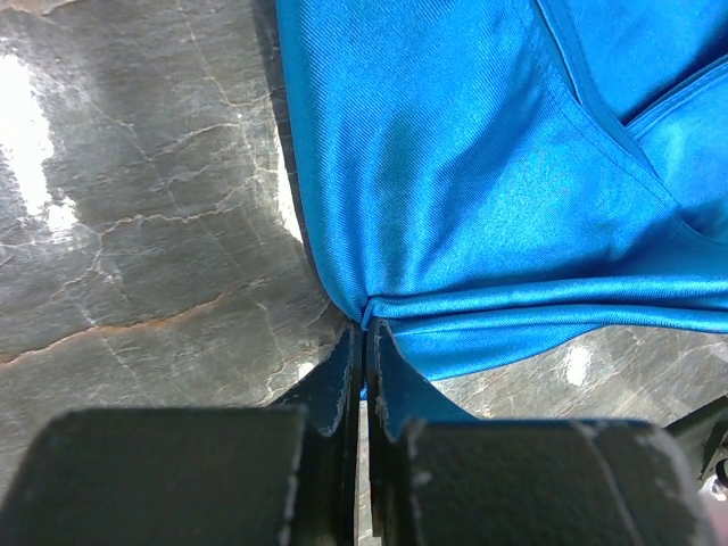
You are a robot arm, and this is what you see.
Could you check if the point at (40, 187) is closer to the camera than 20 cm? yes
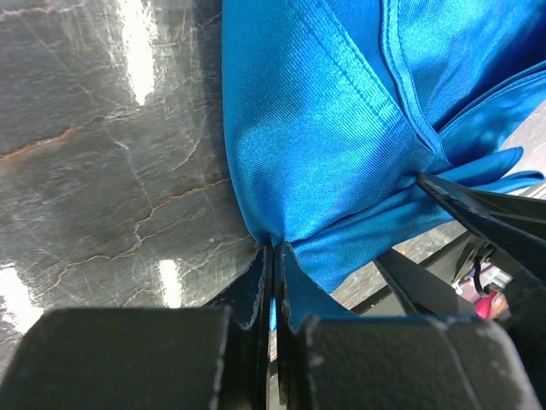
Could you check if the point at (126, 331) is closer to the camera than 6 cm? yes
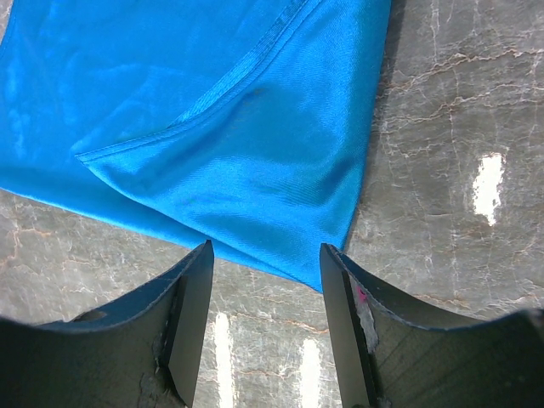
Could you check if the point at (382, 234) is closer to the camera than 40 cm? yes
